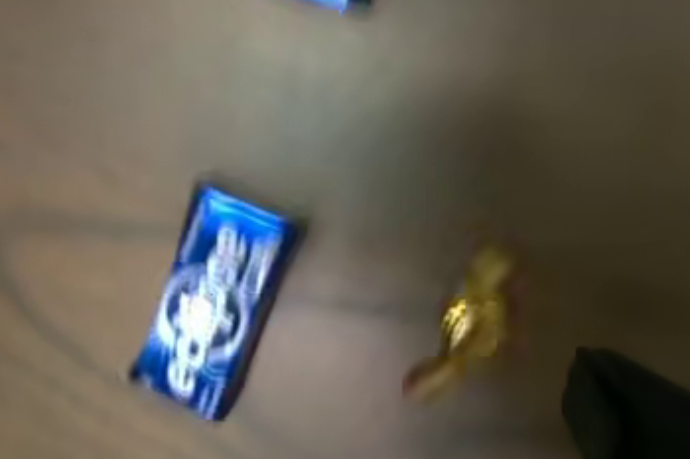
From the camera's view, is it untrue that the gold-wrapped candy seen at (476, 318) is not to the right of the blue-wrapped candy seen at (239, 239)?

yes

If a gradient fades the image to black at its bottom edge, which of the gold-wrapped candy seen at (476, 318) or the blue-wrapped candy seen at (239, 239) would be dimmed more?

the gold-wrapped candy

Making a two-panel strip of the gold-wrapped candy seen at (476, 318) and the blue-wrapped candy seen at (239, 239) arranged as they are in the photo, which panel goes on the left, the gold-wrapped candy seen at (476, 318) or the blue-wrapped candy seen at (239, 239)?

the blue-wrapped candy

